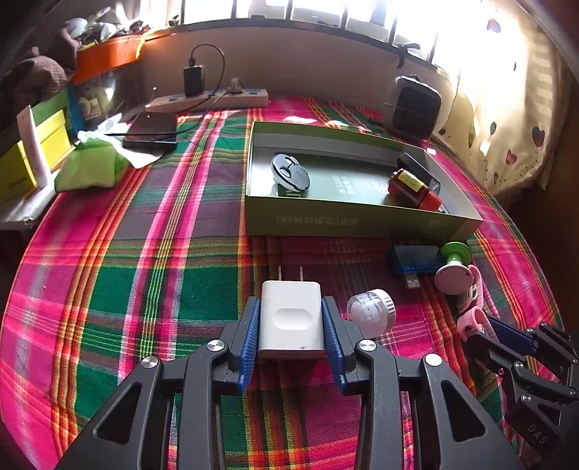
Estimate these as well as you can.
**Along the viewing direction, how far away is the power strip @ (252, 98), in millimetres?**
About 360 millimetres.

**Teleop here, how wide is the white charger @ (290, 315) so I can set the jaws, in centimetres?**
About 3.1 centimetres.

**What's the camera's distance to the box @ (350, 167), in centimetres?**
About 24.4 centimetres.

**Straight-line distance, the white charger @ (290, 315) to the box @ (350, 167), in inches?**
About 7.9 inches.

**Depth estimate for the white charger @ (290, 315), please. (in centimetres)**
About 10.7 centimetres.

